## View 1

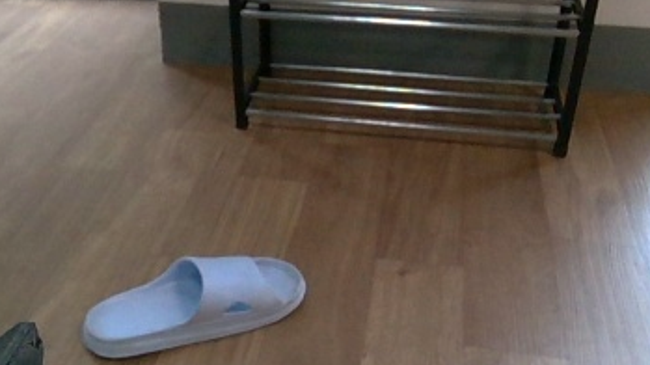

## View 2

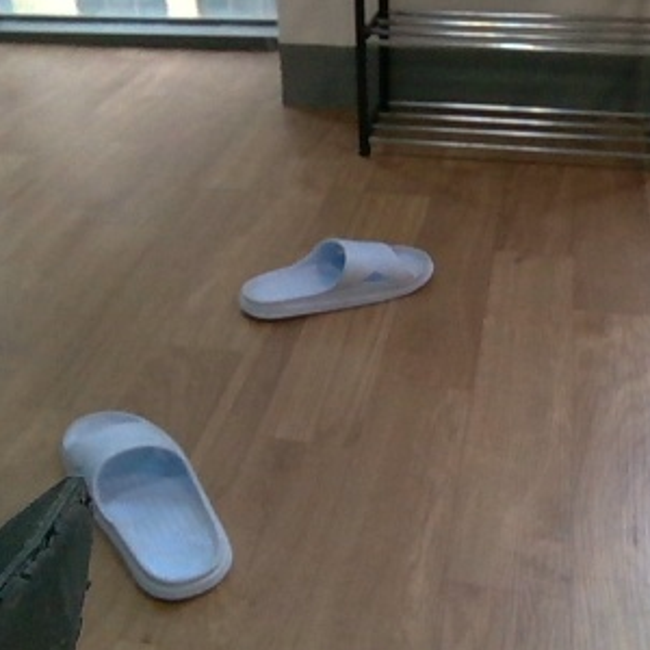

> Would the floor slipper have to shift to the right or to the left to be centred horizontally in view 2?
Right
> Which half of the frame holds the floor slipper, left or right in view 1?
Left
